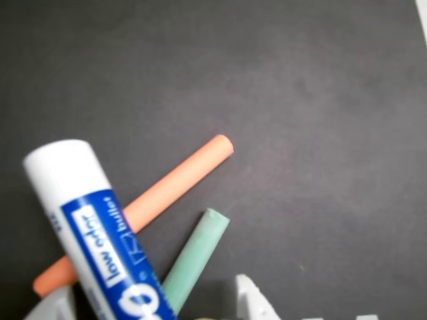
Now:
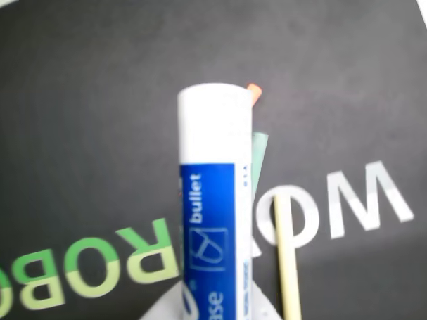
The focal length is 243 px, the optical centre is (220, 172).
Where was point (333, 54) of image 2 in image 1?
[337, 138]
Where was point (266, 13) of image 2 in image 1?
[268, 58]
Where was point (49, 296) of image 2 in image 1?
out of view
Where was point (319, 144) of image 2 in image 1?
[296, 254]
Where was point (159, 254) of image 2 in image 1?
out of view
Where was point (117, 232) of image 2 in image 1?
out of view
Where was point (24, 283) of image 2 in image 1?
out of view
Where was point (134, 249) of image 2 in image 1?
out of view
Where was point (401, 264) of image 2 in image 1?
out of view
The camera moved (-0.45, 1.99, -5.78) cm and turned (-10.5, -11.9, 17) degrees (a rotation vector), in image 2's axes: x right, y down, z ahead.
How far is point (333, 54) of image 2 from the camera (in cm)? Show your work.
Same point in image 1: (337, 138)
Lens distortion: small
Corrected for the turn = (337, 138) rotated by (10.5, 11.9, -17) degrees = (390, 35)
Shift in x = 390 − 333 = 57 px
Pixels from centre = 390 − 220 = 170 px
Depth = (focal length × move right − pixels from centre × move ahead) / shift = (243 × (-0.45) − 170 × (-5.78)) / 57 = (-109.35 − (-982.6)) / 57 = 873.25 / 57 = 15.3 cm
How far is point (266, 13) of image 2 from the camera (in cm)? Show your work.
Same point in image 1: (268, 58)
Lens distortion: small
Corrected for the turn = (268, 58) rotated by (10.5, 11.9, -17) degrees = (282, -30)
Shift in y = -30 − 13 = -43 px
Pixels from centre = -30 − 172 = -202 px
Depth = (focal length × move down − pixels from centre × move ahead) / shift = (243 × 1.99 − (-202) × (-5.78)) / (-43) = (483.57 − 1167.56) / (-43) = -683.99 / (-43) = 15.9 cm
